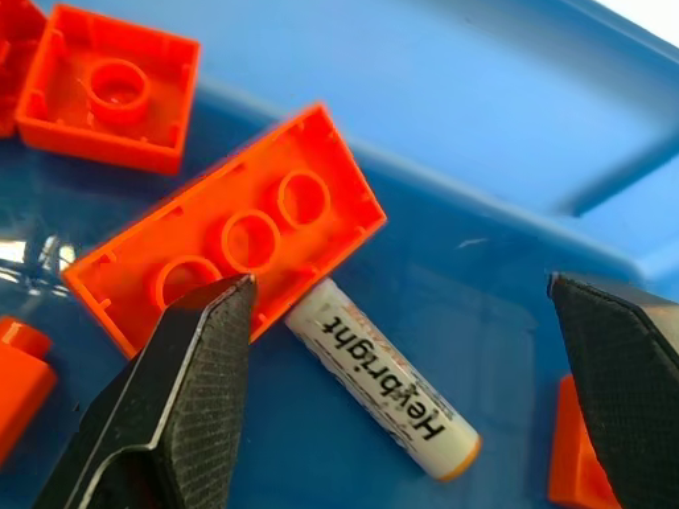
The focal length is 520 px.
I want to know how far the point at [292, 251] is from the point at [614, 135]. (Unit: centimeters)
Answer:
8.0
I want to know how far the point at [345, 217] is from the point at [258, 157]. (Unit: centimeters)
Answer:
2.4
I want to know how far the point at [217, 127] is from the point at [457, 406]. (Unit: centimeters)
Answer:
8.9
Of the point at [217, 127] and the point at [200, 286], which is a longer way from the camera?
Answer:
point at [217, 127]
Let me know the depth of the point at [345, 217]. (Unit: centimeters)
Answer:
12.2
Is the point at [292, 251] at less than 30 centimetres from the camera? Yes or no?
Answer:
Yes.
